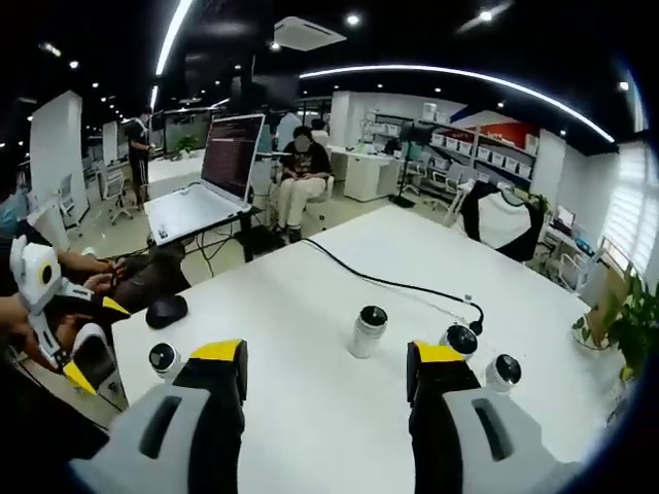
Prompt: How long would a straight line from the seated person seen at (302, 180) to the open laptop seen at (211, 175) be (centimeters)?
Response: 140.1 cm

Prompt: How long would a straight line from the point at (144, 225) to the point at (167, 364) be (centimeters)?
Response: 296.3 cm

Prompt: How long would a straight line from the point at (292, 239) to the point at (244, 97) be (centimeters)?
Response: 158.3 cm

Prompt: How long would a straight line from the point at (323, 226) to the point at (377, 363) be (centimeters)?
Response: 219.6 cm

